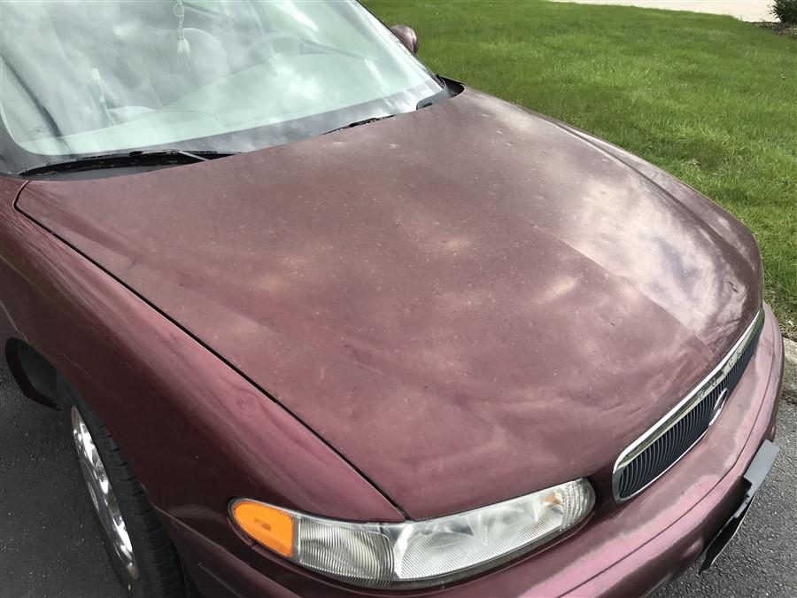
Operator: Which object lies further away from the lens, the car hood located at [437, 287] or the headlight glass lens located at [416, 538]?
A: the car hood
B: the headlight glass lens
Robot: A: the car hood
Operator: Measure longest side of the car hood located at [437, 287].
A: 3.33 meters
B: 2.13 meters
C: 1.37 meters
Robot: C: 1.37 meters
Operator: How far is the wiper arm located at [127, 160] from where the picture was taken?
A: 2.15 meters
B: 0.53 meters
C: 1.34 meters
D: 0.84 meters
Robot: A: 2.15 meters
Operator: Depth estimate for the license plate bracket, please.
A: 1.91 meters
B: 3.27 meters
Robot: A: 1.91 meters
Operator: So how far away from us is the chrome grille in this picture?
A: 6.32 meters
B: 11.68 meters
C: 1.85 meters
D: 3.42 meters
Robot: C: 1.85 meters
